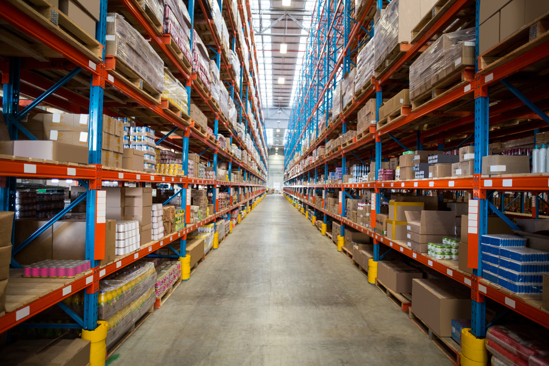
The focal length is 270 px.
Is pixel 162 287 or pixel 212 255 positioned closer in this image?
pixel 162 287

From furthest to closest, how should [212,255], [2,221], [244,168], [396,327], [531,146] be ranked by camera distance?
[244,168], [212,255], [531,146], [396,327], [2,221]

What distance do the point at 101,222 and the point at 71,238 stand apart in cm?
38

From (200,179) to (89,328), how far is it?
12.3 ft

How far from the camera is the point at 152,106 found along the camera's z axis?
381 cm

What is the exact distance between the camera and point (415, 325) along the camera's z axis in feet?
11.5

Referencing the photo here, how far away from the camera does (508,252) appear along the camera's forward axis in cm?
227

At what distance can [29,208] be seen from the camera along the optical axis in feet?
10.6

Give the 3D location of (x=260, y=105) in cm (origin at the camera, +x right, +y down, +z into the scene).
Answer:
(-119, -660, 2253)

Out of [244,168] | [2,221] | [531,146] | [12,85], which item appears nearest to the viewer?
[2,221]

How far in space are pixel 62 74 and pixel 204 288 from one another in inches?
146

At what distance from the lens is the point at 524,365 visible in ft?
6.73

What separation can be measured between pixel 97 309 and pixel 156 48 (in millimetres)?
4107

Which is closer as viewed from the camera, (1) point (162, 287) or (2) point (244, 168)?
(1) point (162, 287)

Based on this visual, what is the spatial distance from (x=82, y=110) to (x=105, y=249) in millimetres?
3468

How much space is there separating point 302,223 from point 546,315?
10794 millimetres

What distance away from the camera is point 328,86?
9.53 metres

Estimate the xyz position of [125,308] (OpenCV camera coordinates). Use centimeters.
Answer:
(-170, 144, 304)

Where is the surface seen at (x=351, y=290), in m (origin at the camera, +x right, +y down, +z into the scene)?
(1.34, 1.88, 4.66)

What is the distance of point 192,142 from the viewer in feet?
25.6

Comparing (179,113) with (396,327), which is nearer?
(396,327)

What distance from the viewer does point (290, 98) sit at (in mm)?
35031

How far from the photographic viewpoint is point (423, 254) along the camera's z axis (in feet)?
11.4
